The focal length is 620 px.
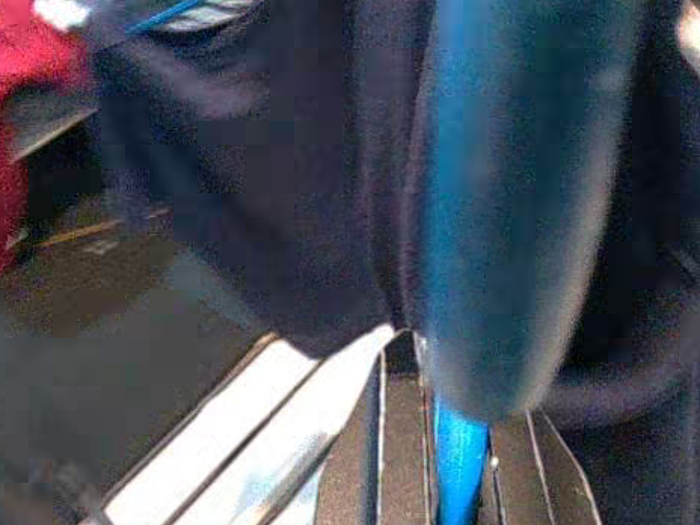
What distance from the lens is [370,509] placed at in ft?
0.23

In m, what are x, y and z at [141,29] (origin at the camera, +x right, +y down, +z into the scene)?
(-0.136, -0.153, 0.414)

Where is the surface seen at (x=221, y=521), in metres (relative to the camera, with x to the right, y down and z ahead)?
(-0.195, 0.396, 0.953)

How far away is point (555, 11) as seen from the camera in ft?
0.22

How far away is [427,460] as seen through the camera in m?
0.07

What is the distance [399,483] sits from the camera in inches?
2.83

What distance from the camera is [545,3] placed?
6.8cm

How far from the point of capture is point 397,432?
7.8cm

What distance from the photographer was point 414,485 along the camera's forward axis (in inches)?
2.81

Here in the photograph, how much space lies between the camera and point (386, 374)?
0.09 metres

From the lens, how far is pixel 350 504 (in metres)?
0.07

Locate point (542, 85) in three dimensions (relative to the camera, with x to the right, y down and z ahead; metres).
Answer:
(0.022, -0.021, 0.070)
